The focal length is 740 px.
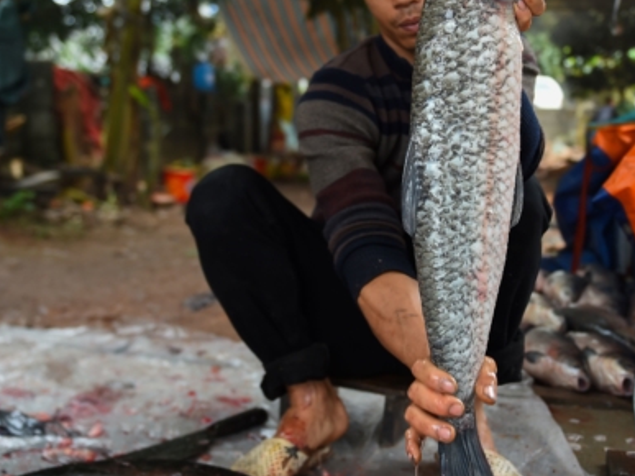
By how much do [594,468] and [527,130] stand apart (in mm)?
1126

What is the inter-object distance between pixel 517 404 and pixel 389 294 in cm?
121

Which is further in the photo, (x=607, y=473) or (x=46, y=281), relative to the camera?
(x=46, y=281)

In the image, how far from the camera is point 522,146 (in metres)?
1.76

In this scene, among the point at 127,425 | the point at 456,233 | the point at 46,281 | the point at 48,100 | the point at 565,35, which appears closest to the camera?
the point at 456,233

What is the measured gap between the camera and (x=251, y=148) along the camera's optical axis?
50.2 feet

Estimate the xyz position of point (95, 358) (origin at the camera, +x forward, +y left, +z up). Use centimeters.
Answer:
(349, 99, -54)

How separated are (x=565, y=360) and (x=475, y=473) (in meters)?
1.51

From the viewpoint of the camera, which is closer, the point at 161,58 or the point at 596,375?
the point at 596,375

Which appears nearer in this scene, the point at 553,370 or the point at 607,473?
the point at 607,473

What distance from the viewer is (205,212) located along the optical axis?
223 cm

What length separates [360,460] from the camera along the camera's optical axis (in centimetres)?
240

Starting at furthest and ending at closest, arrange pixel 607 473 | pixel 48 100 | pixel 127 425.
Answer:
pixel 48 100 > pixel 127 425 > pixel 607 473

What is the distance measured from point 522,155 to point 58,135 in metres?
10.8

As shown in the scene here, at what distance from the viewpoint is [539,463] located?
89.1 inches

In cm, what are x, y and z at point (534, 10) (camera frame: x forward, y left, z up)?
(141, -43, 45)

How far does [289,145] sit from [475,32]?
43.7 ft

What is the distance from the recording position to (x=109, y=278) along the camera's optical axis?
595 cm

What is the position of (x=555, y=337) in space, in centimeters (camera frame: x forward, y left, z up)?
(302, -99, -41)

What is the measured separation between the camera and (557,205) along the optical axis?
3.91 m

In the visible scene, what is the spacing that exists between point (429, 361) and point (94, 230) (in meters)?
6.98

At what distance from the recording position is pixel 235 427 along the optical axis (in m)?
2.61

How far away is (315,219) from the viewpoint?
2307mm
